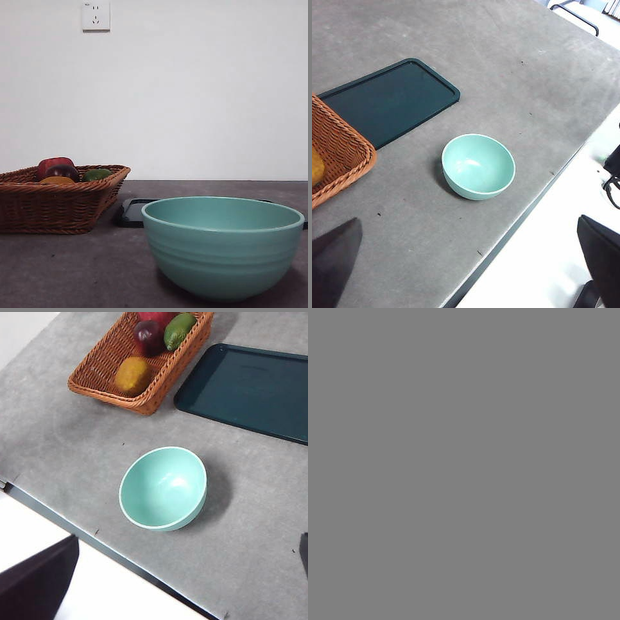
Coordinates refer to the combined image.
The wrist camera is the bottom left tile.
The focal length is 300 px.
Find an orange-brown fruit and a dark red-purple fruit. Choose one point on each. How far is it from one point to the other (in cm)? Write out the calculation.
Orange-brown fruit: at (132, 375), depth ≈ 52.1 cm
Dark red-purple fruit: at (148, 334), depth ≈ 56.2 cm
Gap across the image ≈ 9.3 cm
Depth gap = 56.2 - 52.1 = 4.1 cm
Total distance = √(gap across the image² + depth gap²) = √(9.3² + 4.1²) = 10.2 cm
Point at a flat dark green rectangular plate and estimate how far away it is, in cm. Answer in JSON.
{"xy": [267, 392], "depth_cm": 48.3}
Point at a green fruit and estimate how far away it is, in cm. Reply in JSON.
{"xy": [179, 329], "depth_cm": 54.3}
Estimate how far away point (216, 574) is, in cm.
36.6
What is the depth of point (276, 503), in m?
0.390
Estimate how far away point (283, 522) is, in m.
0.375
